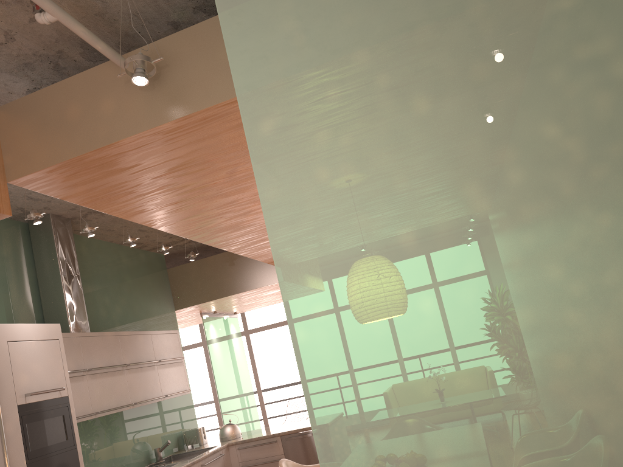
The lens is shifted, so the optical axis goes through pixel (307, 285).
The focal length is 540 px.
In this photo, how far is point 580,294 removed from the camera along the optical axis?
97cm

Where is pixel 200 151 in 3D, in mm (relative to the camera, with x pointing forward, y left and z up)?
(2818, 562, 706)

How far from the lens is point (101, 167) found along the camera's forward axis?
2.74m

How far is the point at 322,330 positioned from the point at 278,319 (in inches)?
406

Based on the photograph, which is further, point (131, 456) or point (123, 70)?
point (131, 456)

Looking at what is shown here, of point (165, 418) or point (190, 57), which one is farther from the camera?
point (165, 418)

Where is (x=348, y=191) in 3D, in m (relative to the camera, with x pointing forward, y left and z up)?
(1.10, -0.08, 0.19)

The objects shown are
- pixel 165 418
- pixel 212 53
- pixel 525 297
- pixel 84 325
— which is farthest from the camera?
pixel 165 418

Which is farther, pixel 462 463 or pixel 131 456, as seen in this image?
pixel 131 456

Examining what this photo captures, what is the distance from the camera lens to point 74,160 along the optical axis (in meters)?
2.59

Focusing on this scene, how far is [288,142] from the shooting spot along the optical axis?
1145 mm

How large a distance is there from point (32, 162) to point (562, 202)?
2.49 metres

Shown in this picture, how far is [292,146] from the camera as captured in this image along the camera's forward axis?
1142mm

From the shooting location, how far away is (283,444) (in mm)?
5855

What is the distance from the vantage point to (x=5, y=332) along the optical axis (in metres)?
3.50

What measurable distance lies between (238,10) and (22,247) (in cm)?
434

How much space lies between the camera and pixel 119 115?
8.24ft

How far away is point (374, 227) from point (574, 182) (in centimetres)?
37

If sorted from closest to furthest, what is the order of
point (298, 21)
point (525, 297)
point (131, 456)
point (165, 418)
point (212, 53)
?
point (525, 297)
point (298, 21)
point (212, 53)
point (131, 456)
point (165, 418)

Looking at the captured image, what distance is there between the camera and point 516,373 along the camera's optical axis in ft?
3.25

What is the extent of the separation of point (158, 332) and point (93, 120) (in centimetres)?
361

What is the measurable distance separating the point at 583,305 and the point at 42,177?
8.47 feet

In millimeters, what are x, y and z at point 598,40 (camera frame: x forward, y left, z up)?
(992, -538, 453)
